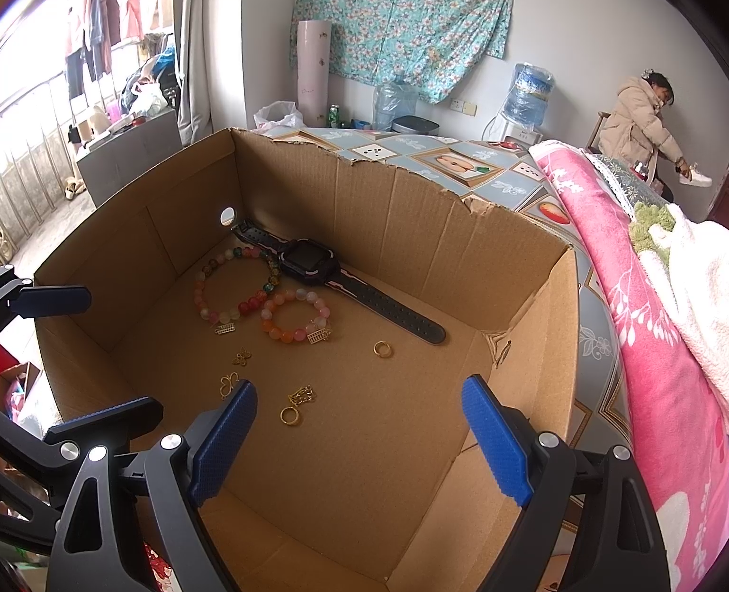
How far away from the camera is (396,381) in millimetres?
216

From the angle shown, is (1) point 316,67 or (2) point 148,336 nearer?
(2) point 148,336

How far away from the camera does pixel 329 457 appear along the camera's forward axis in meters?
0.176

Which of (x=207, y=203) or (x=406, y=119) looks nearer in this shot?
(x=207, y=203)

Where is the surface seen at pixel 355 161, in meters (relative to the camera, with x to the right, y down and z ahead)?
(-0.006, -0.101, 0.202)

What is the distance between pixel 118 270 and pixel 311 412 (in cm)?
20.6

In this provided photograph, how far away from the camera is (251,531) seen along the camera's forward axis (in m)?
0.119

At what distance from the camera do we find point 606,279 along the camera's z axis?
31.7 centimetres

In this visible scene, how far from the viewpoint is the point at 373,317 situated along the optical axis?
25.0 cm

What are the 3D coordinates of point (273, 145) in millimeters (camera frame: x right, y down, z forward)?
(-80, -135, 227)

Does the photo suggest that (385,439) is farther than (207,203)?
No

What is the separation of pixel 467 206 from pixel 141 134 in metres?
1.485

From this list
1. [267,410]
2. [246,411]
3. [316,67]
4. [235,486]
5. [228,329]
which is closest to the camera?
[246,411]

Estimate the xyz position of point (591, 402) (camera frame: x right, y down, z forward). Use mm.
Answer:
(209, 95, 193)

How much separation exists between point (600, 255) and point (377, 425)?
0.423 metres

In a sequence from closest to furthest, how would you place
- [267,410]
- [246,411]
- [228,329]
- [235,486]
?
[246,411] < [235,486] < [267,410] < [228,329]

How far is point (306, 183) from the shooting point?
0.792ft

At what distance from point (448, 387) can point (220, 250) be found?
0.263 meters

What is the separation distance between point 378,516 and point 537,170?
62.8cm

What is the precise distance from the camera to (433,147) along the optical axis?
0.531 meters

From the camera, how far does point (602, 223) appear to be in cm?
37.8

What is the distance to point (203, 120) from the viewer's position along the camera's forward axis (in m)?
1.351

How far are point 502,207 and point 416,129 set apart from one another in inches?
59.75
